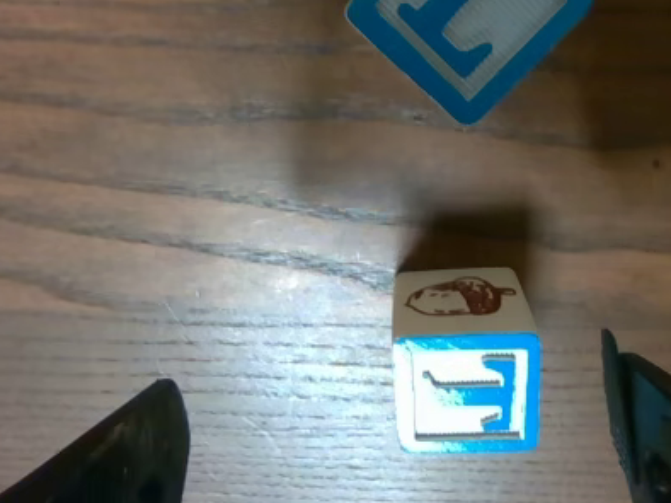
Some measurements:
[INFO] the blue-faced cube near (467, 345) from gripper fingertips (centimeters): 2.5
